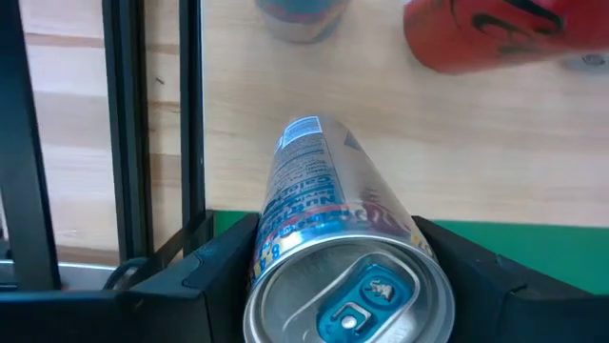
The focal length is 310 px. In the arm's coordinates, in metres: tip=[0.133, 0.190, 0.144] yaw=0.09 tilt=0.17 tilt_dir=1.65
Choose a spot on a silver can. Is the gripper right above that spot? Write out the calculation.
Silver can: pixel (352, 286)
Where the gripper would land: (335, 228)
Gap right in the image ≈ 0.000 m
Gap up in the image ≈ -0.001 m
Image right, in the arm's axes = (cos(yaw), sin(yaw)) = (cos(0.09), sin(0.09)) = (0.996, 0.090)
Image up, in the arm's axes = (-sin(yaw), cos(yaw)) = (-0.090, 0.996)
Move = gap right * image right + gap up * image up = 0.000 * (0.996, 0.090) + (-0.001) * (-0.090, 0.996) = (0.000, -0.001) m
Goal = tip + move = (0.133, 0.190) + (0.000, -0.001) = (0.133, 0.189) m
Distance to move = sqrt(0.000^2 + (-0.001)^2) = 0.001 m
Lined up (within 0.02 m)? 0.001 < 0.02, so yes
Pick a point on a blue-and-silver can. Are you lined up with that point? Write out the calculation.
Blue-and-silver can: pixel (301, 20)
Where the gripper would land: (335, 228)
Gap right in the image ≈ -0.014 m
Gap up in the image ≈ 0.099 m
Image right, in the arm's axes = (cos(yaw), sin(yaw)) = (cos(0.09), sin(0.09)) = (0.996, 0.090)
Image up, in the arm's axes = (-sin(yaw), cos(yaw)) = (-0.090, 0.996)
Move = gap right * image right + gap up * image up = -0.014 * (0.996, 0.090) + 0.099 * (-0.090, 0.996) = (-0.023, 0.097) m
Goal = tip + move = (0.133, 0.190) + (-0.023, 0.097) = (0.110, 0.287) m
Distance to move = sqrt((-0.023)^2 + 0.097^2) = 0.100 m
Lined up (within 0.02 m)? 0.100 >= 0.02, so no
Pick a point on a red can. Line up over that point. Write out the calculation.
Red can: pixel (468, 34)
Where the gripper would land: (335, 228)
Gap right in the image ≈ 0.055 m
Gap up in the image ≈ 0.072 m
Image right, in the arm's axes = (cos(yaw), sin(yaw)) = (cos(0.09), sin(0.09)) = (0.996, 0.090)
Image up, in the arm's axes = (-sin(yaw), cos(yaw)) = (-0.090, 0.996)
Move = gap right * image right + gap up * image up = 0.055 * (0.996, 0.090) + 0.072 * (-0.090, 0.996) = (0.048, 0.077) m
Goal = tip + move = (0.133, 0.190) + (0.048, 0.077) = (0.181, 0.267) m
Distance to move = sqrt(0.048^2 + 0.077^2) = 0.091 m
Lined up already (within 0.02 m)? 0.091 >= 0.02, so no
